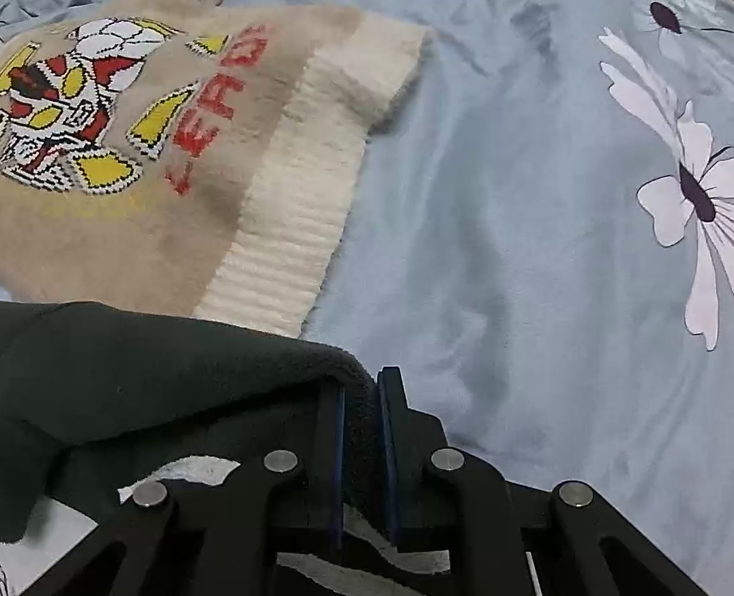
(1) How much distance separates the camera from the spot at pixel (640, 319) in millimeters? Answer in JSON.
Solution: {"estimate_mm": 166}
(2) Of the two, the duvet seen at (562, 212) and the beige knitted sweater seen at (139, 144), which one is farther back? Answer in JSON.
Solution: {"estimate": "beige knitted sweater"}
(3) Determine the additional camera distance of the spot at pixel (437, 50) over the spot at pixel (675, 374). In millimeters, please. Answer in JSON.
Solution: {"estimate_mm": 102}
